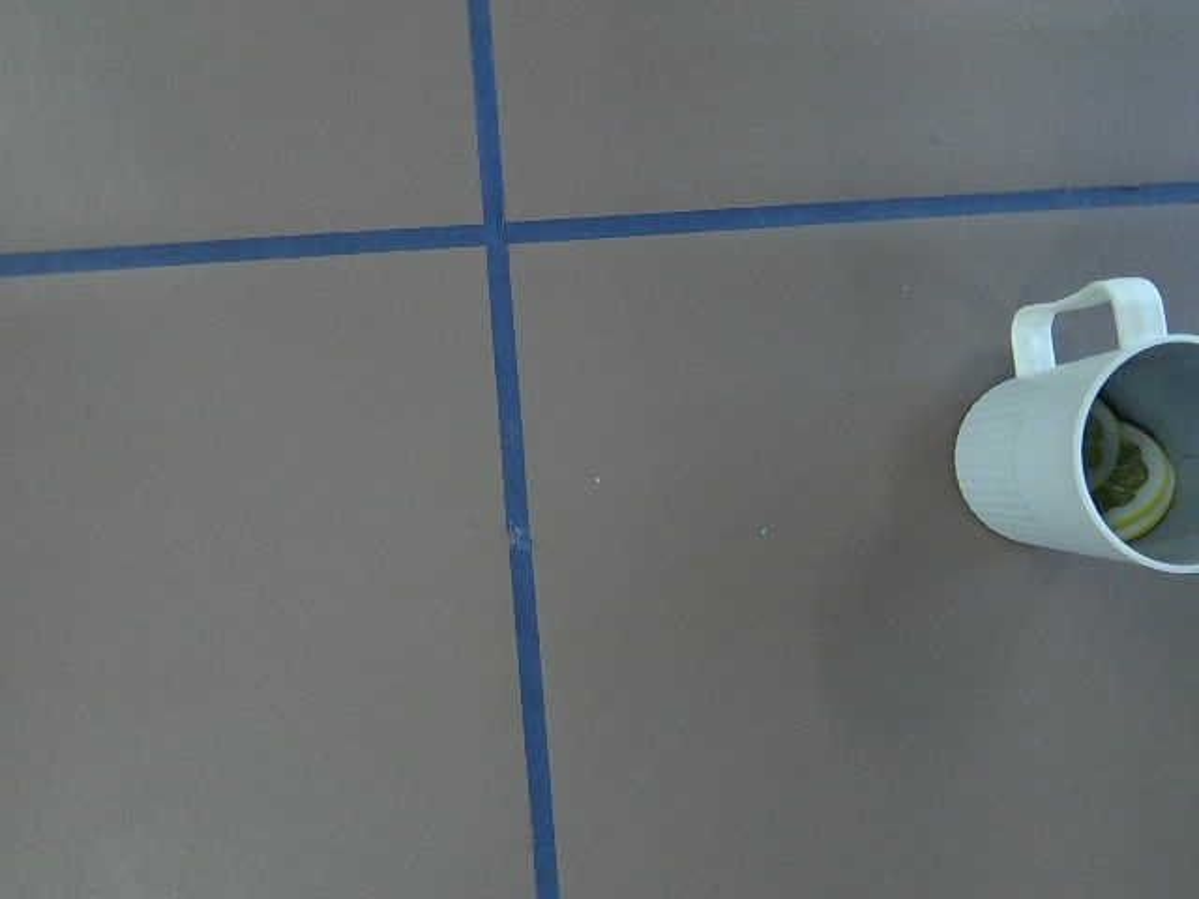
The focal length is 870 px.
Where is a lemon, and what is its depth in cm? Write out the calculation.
Pixel: (1100, 435)
Endpoints: (1101, 403), (1101, 484)
Span in pixels = 484 - 403 = 81 px
Actual span ~ 3.6 cm
Distance = focal length * actual span / span in pixels = 870 * 3.6 / 81 = 38.7 cm
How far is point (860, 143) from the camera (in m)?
0.400
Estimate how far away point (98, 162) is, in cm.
37.6
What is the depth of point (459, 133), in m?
0.387
